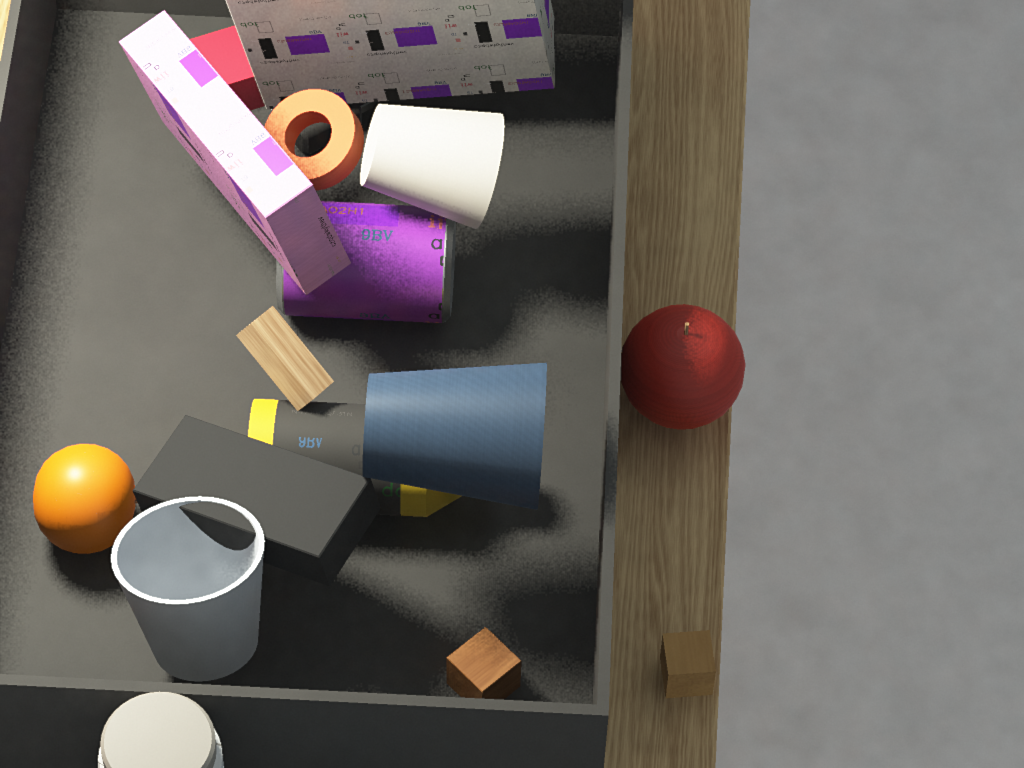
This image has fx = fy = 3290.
In this image, the depth of the block at pixel (285, 358) is roughly 7 ft.
The camera sees the point at (588, 121) at a depth of 7 ft.
A straight line from the point at (570, 206) to the box at pixel (271, 488) would be 1 ft long.
